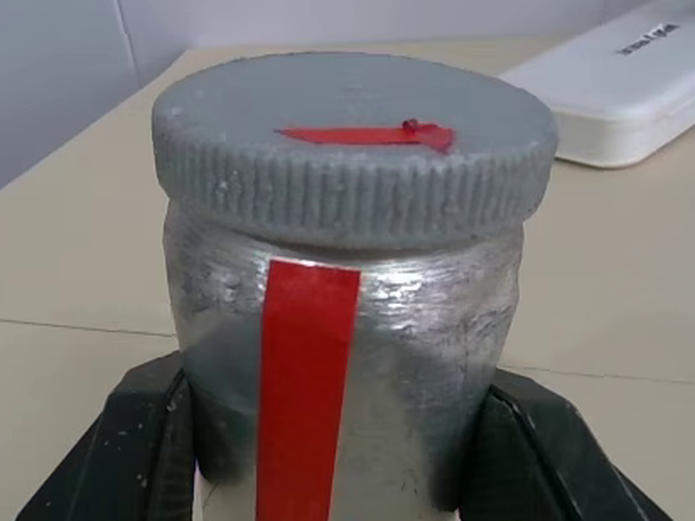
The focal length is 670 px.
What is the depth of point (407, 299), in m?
0.067
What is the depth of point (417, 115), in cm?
7.1
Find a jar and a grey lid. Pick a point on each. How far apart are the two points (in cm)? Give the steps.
Jar: at (402, 236), depth ≈ 6.3 cm
Grey lid: at (258, 182), depth ≈ 6.3 cm
Offset across the image ≈ 1.4 cm
Depth offset = 6.3 - 6.3 = 0.0 cm
Distance = sqrt(offset across the image^2 + depth offset^2) = sqrt(1.4^2 + 0.0^2) = 1.4 cm
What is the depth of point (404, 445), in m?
0.075
